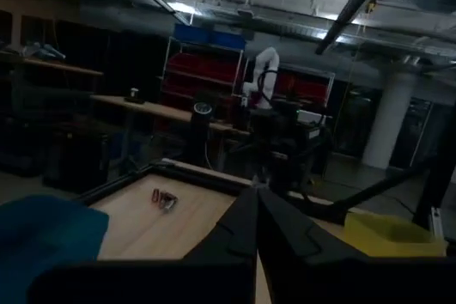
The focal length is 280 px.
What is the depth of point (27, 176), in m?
2.450
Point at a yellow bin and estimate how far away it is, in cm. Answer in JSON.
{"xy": [379, 242], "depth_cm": 55.4}
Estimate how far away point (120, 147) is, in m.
3.363
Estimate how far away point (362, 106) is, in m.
4.721
